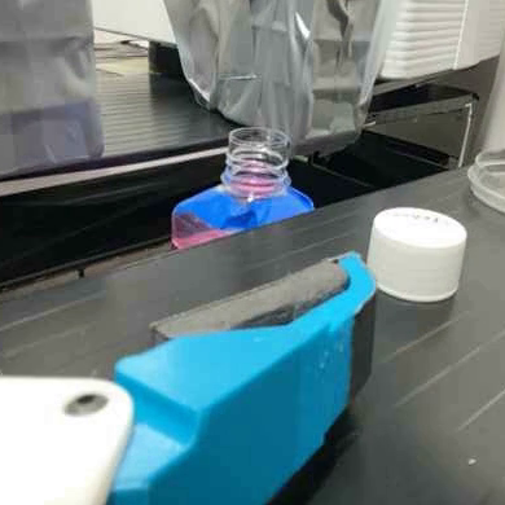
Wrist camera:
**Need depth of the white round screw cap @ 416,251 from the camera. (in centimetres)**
22.4

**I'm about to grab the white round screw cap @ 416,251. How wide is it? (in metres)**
0.039

